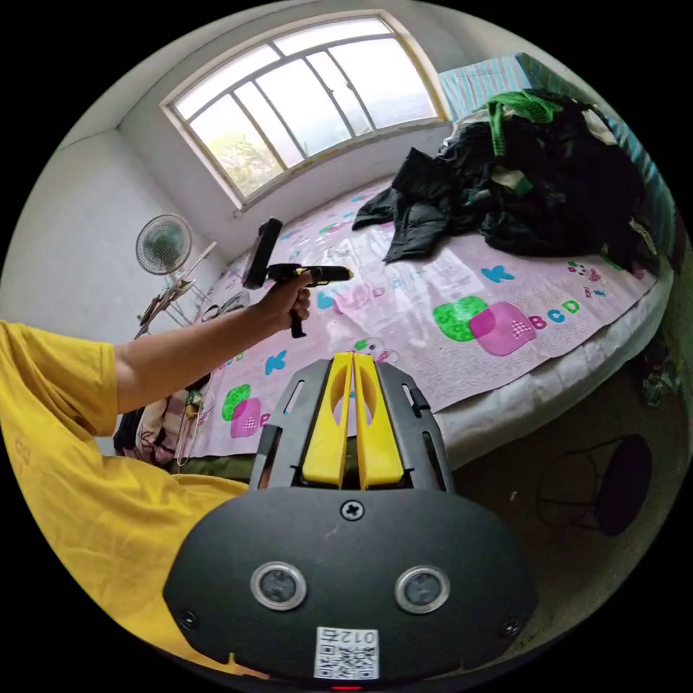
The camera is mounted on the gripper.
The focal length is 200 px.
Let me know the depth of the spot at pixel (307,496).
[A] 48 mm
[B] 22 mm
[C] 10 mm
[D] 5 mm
A
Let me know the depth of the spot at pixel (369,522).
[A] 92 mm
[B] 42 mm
B
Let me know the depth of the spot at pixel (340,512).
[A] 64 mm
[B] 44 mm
B
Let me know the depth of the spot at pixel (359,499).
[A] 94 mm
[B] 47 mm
B
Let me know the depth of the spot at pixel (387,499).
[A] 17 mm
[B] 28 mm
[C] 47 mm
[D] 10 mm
C
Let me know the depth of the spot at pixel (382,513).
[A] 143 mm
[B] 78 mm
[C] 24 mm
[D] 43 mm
D
